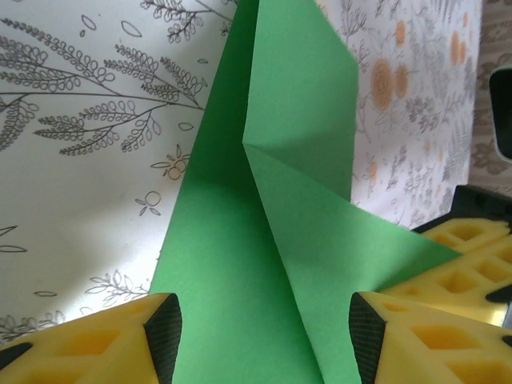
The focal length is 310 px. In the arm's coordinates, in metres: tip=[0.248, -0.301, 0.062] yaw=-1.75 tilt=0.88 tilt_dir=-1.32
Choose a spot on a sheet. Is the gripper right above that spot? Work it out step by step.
Sheet: at (240, 264)
Spot straight below the gripper: (178, 269)
Error right in the image ≈ 0.026 m
Error up in the image ≈ -0.003 m
Image right, in the arm's axes = (cos(yaw), sin(yaw)) = (cos(-1.75), sin(-1.75)) = (-0.178, -0.984)
Image up, in the arm's axes = (-sin(yaw), cos(yaw)) = (0.984, -0.178)
Move = error right * image right + error up * image up = 0.026 * (-0.178, -0.984) + (-0.003) * (0.984, -0.178) = (-0.008, -0.025) m
Target = tip + move = (0.248, -0.301) + (-0.008, -0.025) = (0.240, -0.326) m
Length of the move = sqrt((-0.008)^2 + (-0.025)^2) = 0.026 m
Lined up (within 0.02 m)? 0.026 >= 0.02, so no
